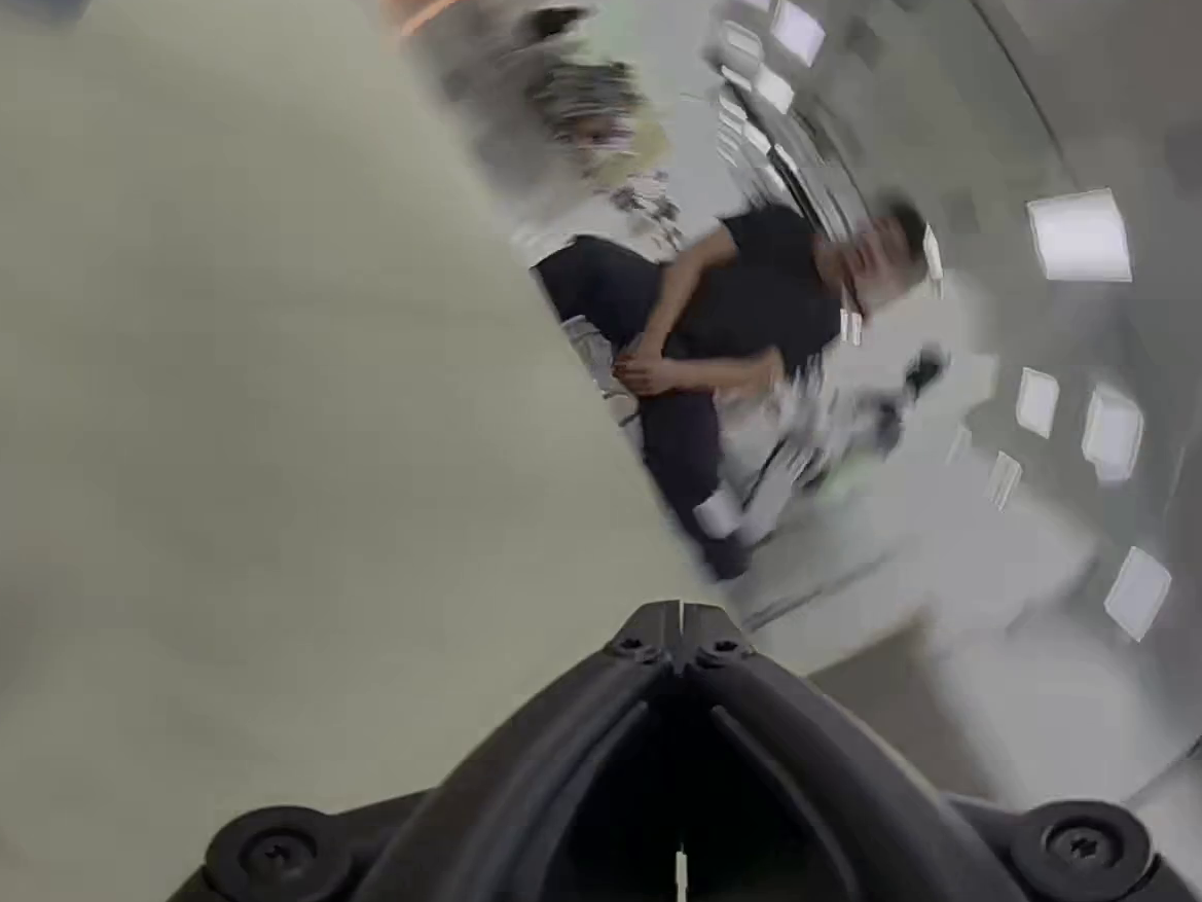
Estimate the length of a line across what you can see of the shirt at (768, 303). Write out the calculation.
Physical size ≈ 40.6 cm
Edge pixels: (744, 358), (806, 221)
Size in the image = √((806 − 744)² + (358 − 221)²) = 150 px
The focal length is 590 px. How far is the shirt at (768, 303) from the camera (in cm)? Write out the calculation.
Distance = focal length × physical size / size in the image = 590 × 40.6 / 150 = 159.7 cm
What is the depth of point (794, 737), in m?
0.07
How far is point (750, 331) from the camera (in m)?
1.53
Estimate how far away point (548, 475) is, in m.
0.67
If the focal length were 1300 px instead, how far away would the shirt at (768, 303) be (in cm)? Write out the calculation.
Distance = focal length × physical size / size in the image = 1300 × 40.6 / 150 = 351.9 cm
